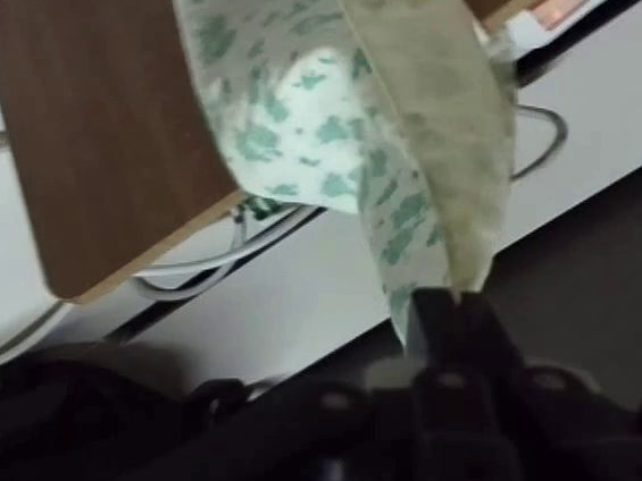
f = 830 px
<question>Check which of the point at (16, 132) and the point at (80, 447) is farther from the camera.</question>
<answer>The point at (80, 447)</answer>
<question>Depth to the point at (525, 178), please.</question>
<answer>Approx. 72 centimetres</answer>
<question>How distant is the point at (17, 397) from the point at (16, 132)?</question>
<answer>Approx. 38 centimetres</answer>
